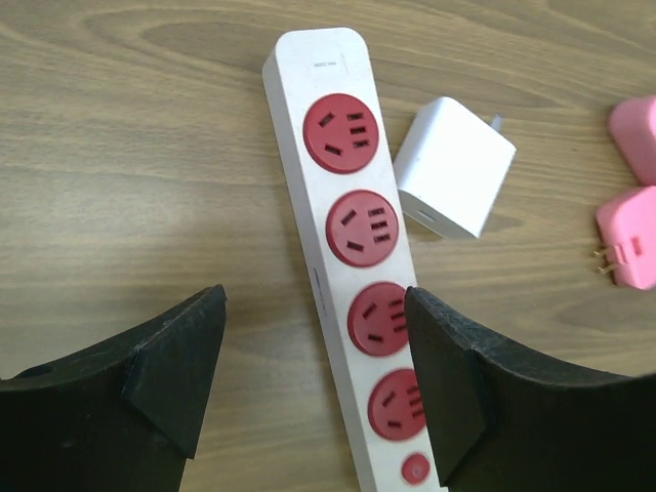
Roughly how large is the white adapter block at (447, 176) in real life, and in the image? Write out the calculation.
True size ≈ 6.3 cm
Edge pixels: (424, 225), (477, 116)
Apparent size = sqrt((477 - 424)^2 + (225 - 116)^2) = 121 px
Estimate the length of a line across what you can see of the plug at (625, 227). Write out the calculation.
True size ≈ 6.5 cm
Edge pixels: (625, 192), (625, 285)
Apparent size = 285 - 192 = 93 px
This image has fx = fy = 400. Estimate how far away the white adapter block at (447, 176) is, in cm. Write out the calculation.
Distance from the camera = focal length * true size / apparent size = 400 * 6.3 / 121 = 20.8 cm
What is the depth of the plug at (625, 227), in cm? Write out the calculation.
Distance from the camera = focal length * true size / apparent size = 400 * 6.5 / 93 = 28.0 cm
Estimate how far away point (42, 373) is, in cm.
7.3
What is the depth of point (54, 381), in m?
0.066
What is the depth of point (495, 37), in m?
0.247
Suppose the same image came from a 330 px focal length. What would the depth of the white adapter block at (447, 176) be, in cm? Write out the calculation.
Distance from the camera = focal length * true size / apparent size = 330 * 6.3 / 121 = 17.2 cm
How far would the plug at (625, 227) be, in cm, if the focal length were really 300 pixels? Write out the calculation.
Distance from the camera = focal length * true size / apparent size = 300 * 6.5 / 93 = 21.0 cm
